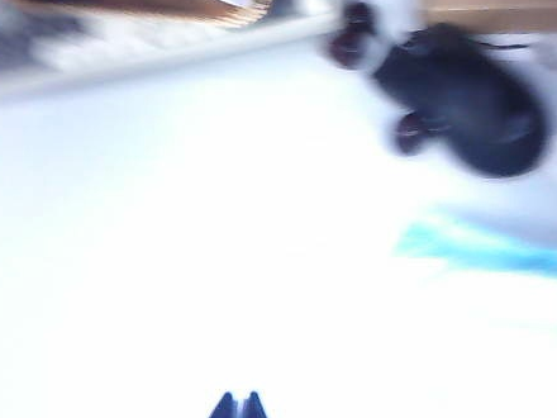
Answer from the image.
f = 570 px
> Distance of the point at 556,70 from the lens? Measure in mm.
360 mm
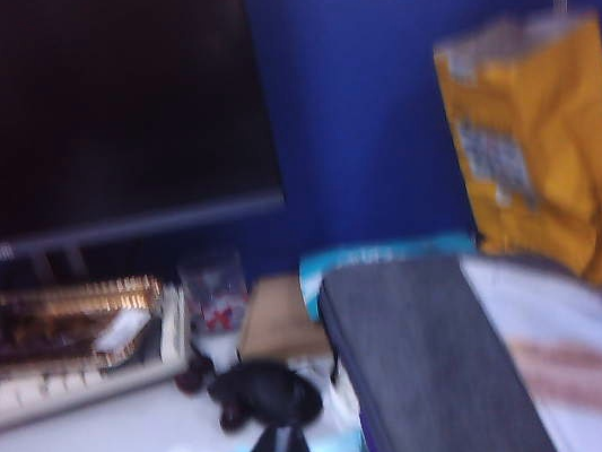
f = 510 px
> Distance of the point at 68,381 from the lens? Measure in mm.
562 mm
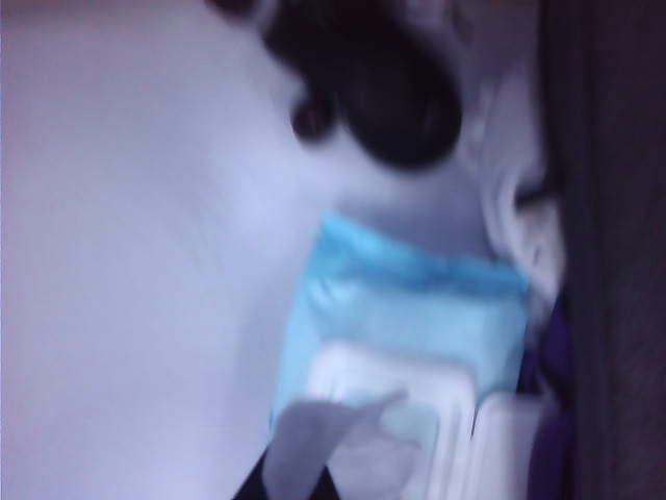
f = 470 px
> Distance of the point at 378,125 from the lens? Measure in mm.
262 mm
